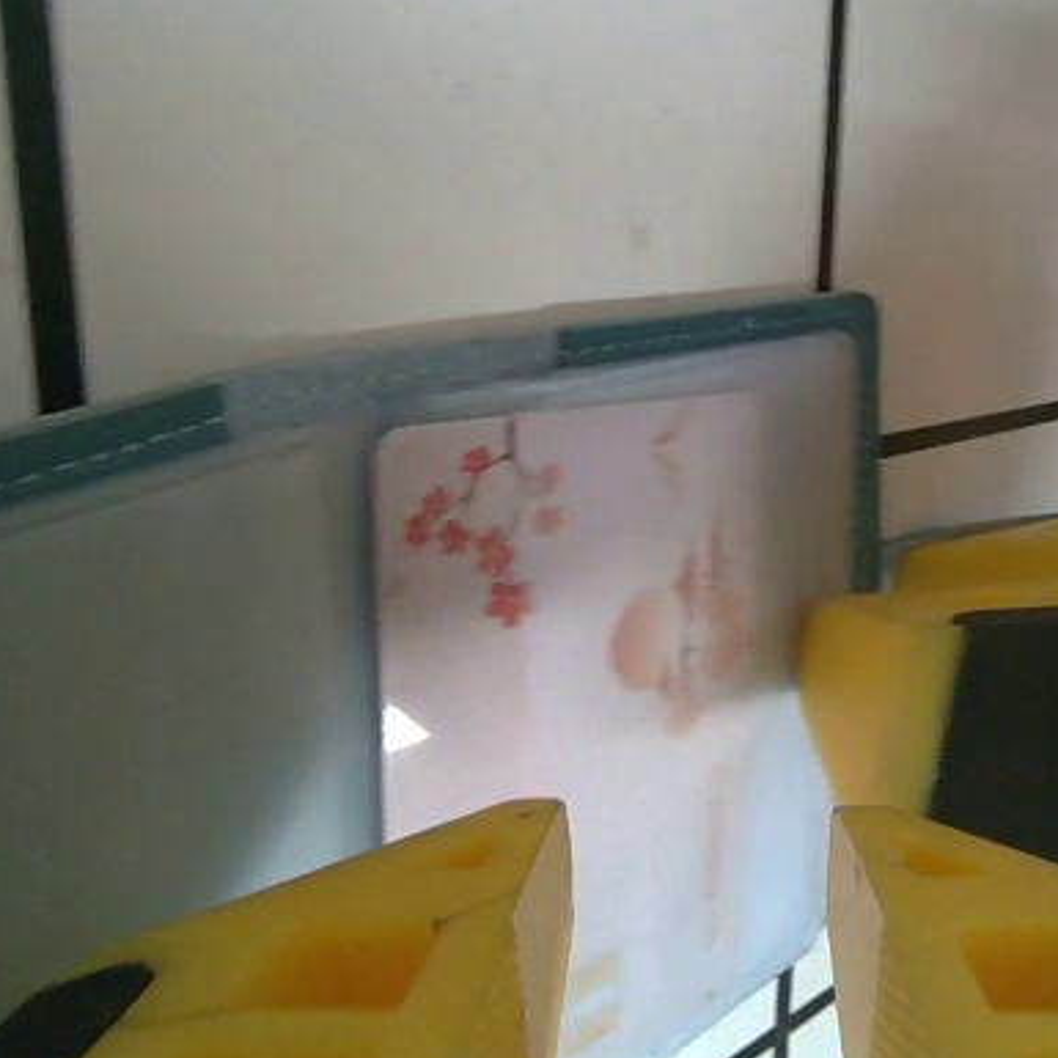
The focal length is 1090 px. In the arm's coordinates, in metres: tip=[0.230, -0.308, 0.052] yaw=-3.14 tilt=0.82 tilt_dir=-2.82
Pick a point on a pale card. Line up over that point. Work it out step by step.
Pale card: pixel (594, 647)
Going straight down, the gripper lands at: (452, 713)
Error right in the picture ≈ 0.020 m
Error up in the picture ≈ 0.002 m
Picture right, in the arm's axes = (cos(yaw), sin(yaw)) = (cos(-3.14), sin(-3.14)) = (-1.000, -0.002)
Picture up, in the arm's axes = (-sin(yaw), cos(yaw)) = (0.002, -1.000)
Move = error right * picture right + error up * picture up = 0.020 * (-1.000, -0.002) + 0.002 * (0.002, -1.000) = (-0.020, -0.002) m
Goal = tip + move = (0.230, -0.308) + (-0.020, -0.002) = (0.210, -0.310) m
Distance to move = sqrt((-0.020)^2 + (-0.002)^2) = 0.02010 m
Already lined up (within 0.02 m)? 0.02010 >= 0.02, so no
